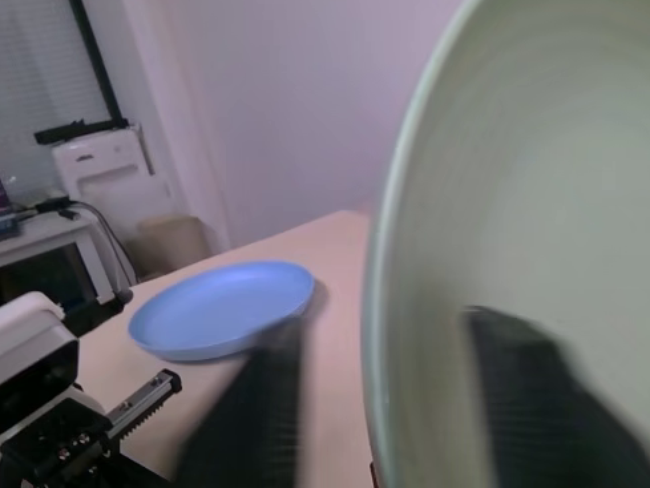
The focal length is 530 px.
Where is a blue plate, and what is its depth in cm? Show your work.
Pixel: (281, 289)
Endpoints: (137, 343), (312, 277)
Apparent span = √((312 − 137)² + (343 − 277)²) = 187 px
Physical span ≈ 19.4 cm
Depth = focal length × physical span ÷ apparent span = 530 × 19.4 ÷ 187 = 55.0 cm
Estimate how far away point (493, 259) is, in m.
0.118
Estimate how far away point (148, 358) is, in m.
0.525
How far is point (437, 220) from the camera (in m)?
0.104
